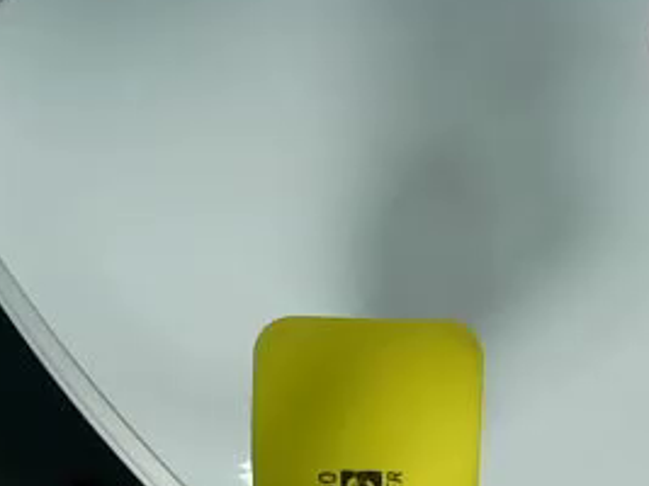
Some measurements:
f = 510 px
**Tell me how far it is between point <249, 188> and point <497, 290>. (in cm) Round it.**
12 centimetres

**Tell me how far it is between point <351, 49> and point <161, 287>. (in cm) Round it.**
14 centimetres

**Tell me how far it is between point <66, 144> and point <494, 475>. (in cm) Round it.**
27 centimetres

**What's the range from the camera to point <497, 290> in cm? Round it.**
21 centimetres

